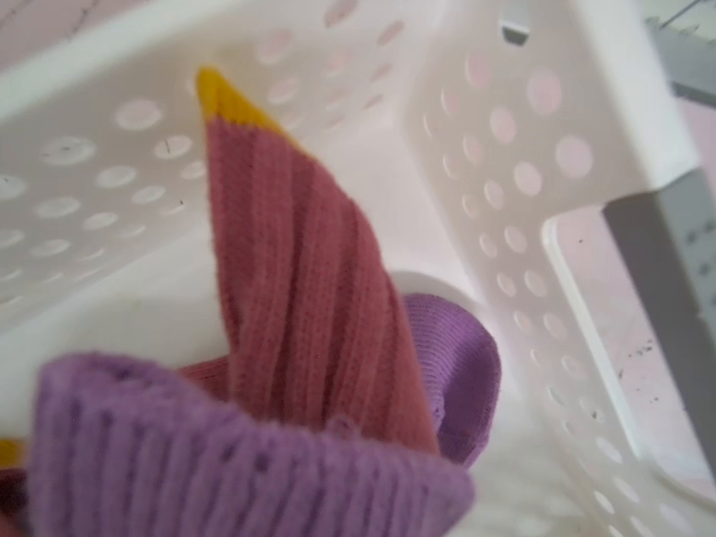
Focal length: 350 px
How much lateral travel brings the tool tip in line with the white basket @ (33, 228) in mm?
left: 77

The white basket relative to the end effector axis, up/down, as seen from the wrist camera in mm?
up: 64

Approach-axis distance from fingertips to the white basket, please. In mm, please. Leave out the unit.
21

